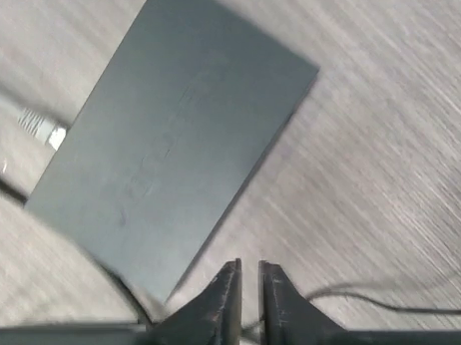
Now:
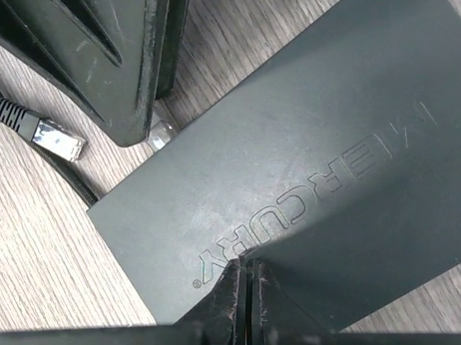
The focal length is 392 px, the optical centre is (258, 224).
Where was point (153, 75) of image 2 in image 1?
moved
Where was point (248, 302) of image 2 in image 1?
on the gripper
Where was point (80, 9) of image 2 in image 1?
out of view
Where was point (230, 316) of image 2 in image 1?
on the gripper
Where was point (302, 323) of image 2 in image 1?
on the gripper
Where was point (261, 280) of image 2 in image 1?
on the gripper
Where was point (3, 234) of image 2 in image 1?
out of view
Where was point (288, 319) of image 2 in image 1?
on the gripper
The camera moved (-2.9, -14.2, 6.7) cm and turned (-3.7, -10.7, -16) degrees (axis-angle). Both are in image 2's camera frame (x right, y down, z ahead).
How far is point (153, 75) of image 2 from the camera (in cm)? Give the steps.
Same point in image 1: it moved, so can't triangulate
Depth by eye ~ 12.7 cm
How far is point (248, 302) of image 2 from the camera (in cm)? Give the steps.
Same point in image 1: it moves with the camera, so can't triangulate
Depth by eye ~ 10.7 cm
